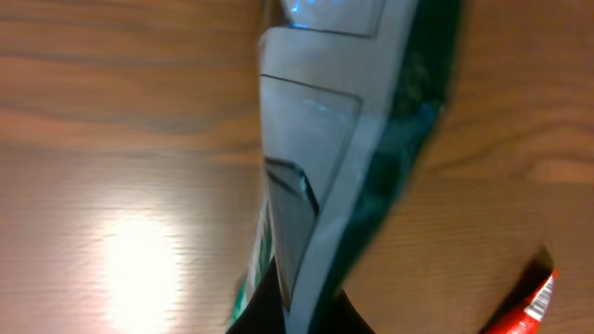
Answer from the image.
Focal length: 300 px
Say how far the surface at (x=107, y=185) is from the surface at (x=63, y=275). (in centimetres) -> 6.1 centimetres.
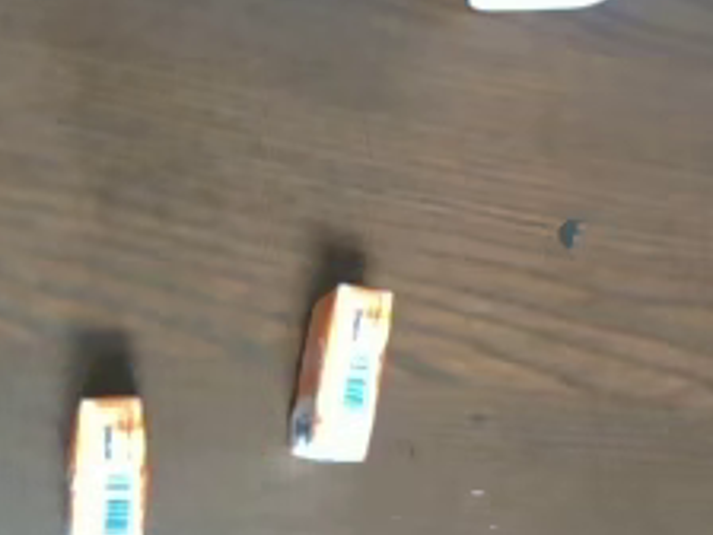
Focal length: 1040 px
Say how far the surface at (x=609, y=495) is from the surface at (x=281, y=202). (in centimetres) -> 22.2 centimetres.
